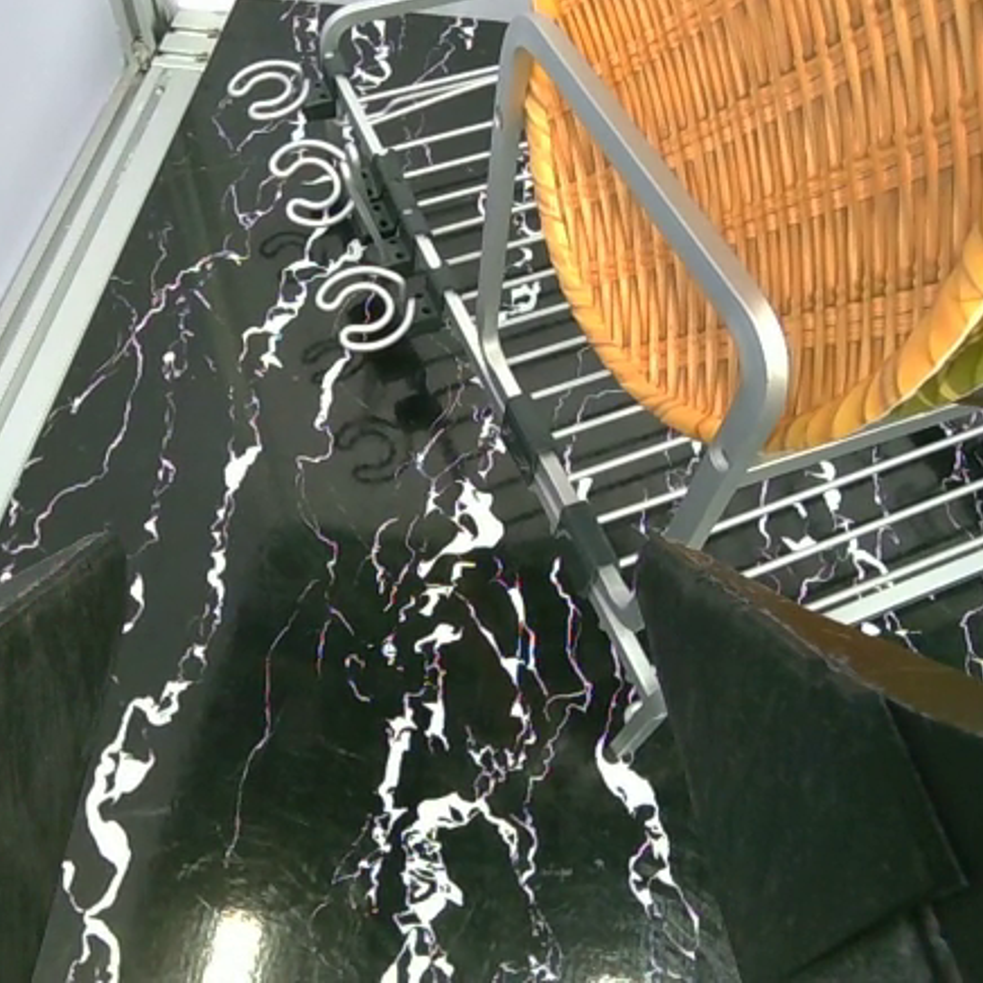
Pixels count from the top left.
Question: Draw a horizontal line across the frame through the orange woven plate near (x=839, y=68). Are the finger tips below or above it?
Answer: below

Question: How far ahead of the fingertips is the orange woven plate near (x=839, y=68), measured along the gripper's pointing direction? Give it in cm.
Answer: ~10.3 cm

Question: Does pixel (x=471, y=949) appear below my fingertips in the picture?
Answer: yes

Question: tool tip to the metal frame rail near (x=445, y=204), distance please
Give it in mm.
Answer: ~437 mm

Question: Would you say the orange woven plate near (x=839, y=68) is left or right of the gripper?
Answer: right

